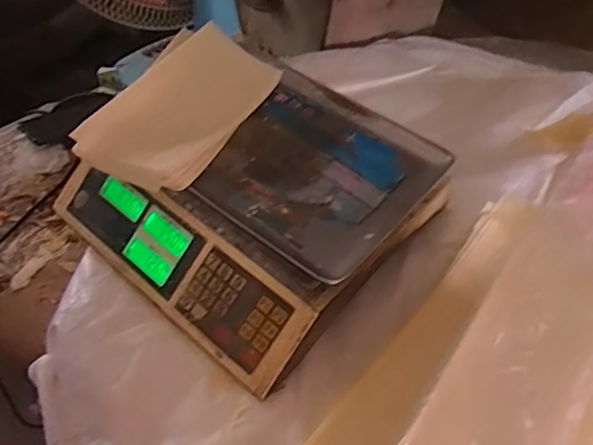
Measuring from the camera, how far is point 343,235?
52.4cm

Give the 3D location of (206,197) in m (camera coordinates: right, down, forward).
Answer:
(-0.093, -0.026, 0.556)

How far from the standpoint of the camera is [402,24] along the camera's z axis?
97.7cm

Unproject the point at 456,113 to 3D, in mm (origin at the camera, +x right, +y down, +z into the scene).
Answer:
(227, -155, 782)

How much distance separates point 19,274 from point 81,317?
0.192 metres

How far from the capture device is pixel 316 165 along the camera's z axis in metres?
0.591

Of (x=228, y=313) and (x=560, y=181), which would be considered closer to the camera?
(x=228, y=313)

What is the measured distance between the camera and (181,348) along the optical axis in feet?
1.710

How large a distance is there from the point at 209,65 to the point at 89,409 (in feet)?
1.218

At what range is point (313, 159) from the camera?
0.597m

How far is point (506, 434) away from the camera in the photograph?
14.01 inches

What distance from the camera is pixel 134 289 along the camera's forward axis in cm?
56.0

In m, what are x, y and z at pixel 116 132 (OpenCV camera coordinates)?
(-0.176, -0.088, 0.526)

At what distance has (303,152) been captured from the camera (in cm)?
60.4

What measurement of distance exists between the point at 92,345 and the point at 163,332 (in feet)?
0.234

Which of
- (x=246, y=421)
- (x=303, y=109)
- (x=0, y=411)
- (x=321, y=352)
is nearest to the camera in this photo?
(x=246, y=421)

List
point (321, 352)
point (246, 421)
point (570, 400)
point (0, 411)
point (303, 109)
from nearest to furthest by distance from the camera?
point (570, 400), point (246, 421), point (321, 352), point (303, 109), point (0, 411)

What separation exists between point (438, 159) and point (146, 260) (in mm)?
328

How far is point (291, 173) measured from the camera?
58.0cm

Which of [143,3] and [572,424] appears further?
[143,3]

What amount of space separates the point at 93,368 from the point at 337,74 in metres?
0.563

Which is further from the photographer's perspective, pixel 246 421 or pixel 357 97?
pixel 357 97

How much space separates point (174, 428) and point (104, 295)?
15.8 centimetres
